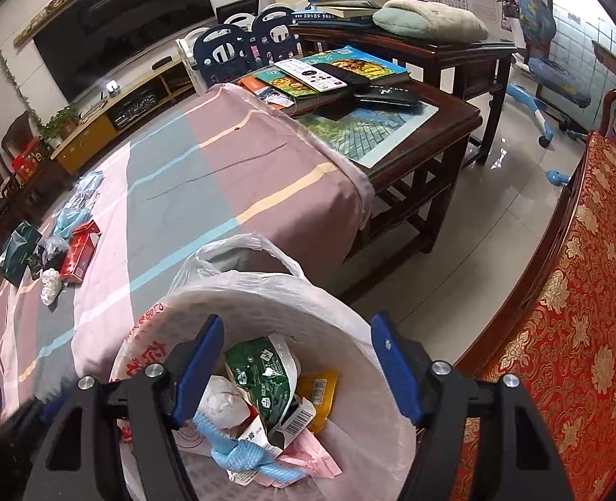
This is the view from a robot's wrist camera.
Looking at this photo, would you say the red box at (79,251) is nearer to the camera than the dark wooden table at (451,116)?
Yes.
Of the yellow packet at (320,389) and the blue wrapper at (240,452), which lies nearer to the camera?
The blue wrapper.
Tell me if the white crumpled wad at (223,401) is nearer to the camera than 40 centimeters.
Yes.
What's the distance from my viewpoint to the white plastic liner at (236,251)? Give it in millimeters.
247 millimeters.
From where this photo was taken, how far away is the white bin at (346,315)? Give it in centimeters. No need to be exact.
19 centimeters.
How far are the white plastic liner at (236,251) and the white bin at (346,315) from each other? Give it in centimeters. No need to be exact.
12 centimeters.
